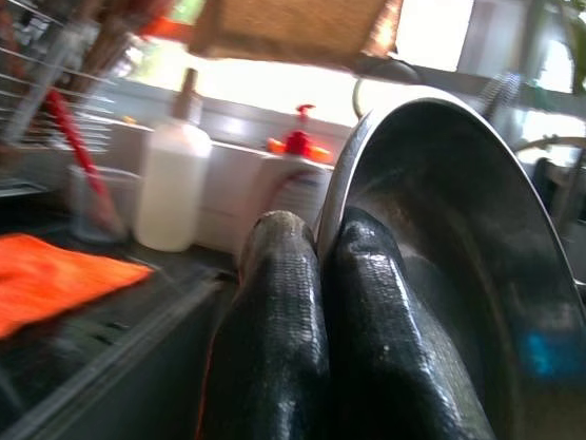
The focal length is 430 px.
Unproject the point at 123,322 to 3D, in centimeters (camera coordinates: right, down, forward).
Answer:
(-12.3, 7.4, 30.3)

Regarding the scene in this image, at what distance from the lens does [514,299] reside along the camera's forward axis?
205 millimetres

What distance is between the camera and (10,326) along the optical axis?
0.254m

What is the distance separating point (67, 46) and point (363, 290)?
441mm

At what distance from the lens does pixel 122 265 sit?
0.391 m

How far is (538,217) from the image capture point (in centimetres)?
19.9

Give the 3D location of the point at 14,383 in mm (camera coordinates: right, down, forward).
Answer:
(-146, 86, 217)

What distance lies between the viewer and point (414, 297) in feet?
0.218

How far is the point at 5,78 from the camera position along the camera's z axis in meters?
0.355

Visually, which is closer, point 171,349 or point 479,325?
point 479,325

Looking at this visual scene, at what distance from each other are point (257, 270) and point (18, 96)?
397 millimetres

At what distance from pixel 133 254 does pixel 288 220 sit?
15.68 inches

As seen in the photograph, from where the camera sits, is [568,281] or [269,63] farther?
[269,63]

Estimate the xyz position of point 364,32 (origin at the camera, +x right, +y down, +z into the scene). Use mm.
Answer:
(82, -215, 472)

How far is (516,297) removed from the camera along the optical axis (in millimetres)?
205

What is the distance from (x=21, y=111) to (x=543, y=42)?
1.671 feet

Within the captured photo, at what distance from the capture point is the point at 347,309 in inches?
2.61

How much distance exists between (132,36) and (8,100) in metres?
0.156

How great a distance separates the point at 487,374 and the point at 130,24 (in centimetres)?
45.7

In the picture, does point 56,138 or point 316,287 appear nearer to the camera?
point 316,287

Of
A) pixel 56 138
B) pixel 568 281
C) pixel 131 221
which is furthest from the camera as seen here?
pixel 131 221

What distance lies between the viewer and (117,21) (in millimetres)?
427

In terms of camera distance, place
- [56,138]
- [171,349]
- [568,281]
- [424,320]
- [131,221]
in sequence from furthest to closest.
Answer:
[131,221], [56,138], [171,349], [568,281], [424,320]
